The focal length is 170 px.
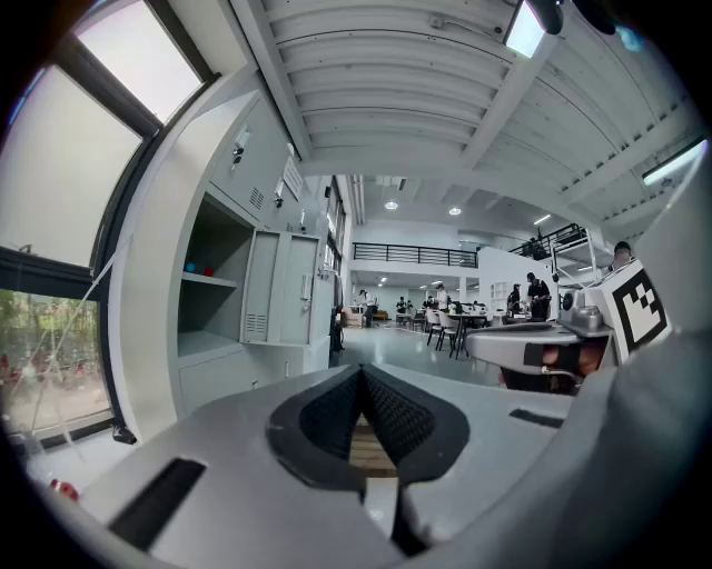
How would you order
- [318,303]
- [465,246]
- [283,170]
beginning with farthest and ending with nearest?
[465,246], [318,303], [283,170]

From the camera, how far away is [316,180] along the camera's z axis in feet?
7.49

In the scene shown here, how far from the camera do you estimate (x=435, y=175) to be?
5.339 ft

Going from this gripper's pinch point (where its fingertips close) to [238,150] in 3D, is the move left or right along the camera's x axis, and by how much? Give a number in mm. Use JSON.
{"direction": "left", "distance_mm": 368}

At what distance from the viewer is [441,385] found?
0.07m

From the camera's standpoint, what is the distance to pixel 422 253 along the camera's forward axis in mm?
5917

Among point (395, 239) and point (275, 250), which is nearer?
point (275, 250)

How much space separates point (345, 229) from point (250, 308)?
19.304 feet

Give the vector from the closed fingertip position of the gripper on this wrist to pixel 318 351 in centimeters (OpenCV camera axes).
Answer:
(-30.1, 47.5, 111.0)

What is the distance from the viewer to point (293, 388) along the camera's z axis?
70 mm

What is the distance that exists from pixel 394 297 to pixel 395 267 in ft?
3.58

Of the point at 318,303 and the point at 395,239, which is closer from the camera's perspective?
the point at 318,303

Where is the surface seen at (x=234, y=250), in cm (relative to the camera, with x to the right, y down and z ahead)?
(-48.1, -12.8, 56.7)

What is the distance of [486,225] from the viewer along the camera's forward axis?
5.33 meters

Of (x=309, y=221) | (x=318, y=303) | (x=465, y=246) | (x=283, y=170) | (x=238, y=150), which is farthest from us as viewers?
(x=465, y=246)

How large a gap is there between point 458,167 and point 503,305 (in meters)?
5.86

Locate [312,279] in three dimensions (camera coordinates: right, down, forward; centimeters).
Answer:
(-16.5, -1.4, 60.6)

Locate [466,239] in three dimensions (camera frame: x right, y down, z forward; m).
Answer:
(4.421, -1.769, 5.952)

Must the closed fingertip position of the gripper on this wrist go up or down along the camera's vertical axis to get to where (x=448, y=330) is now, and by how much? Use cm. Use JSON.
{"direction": "down", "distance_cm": 79.2}

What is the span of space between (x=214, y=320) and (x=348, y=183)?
5407mm

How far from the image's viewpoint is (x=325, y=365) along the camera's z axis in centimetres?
146.2

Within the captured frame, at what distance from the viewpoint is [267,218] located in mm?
617

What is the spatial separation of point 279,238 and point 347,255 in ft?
17.30

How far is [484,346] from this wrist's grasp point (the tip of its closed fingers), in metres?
0.10

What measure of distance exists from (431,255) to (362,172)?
493.4 cm

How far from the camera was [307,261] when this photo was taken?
0.61m

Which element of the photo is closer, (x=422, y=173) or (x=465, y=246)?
(x=422, y=173)
